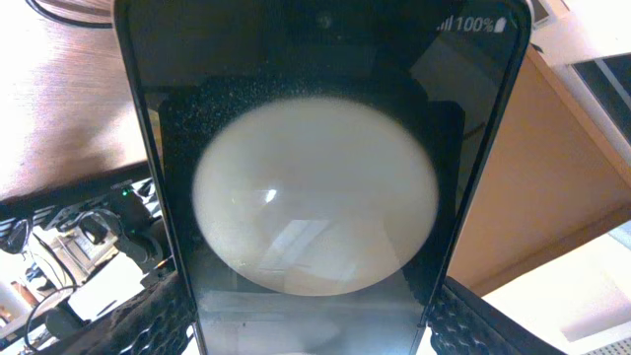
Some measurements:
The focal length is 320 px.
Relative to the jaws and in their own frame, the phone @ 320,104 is 0cm to the right, 6cm up and 1cm back.
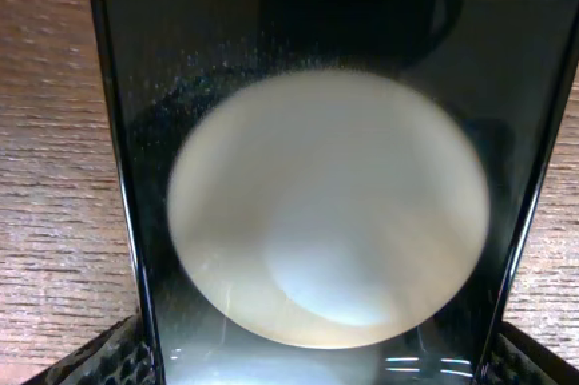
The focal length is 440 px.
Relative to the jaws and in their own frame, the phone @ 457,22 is 2cm to the right, 7cm up and 0cm back.
